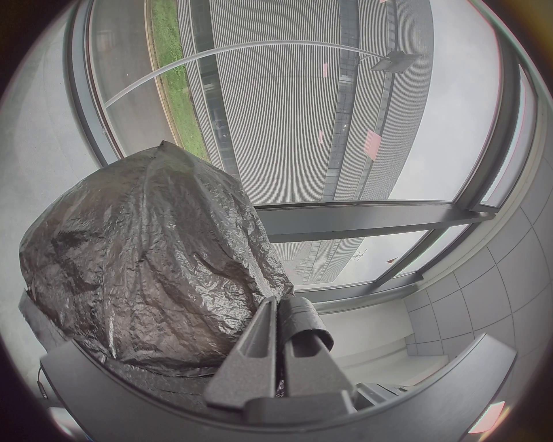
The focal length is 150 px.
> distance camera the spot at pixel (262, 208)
70.1 centimeters
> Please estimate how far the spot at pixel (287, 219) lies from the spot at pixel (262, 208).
13.3 centimeters
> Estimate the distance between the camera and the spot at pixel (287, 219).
65.5 centimeters
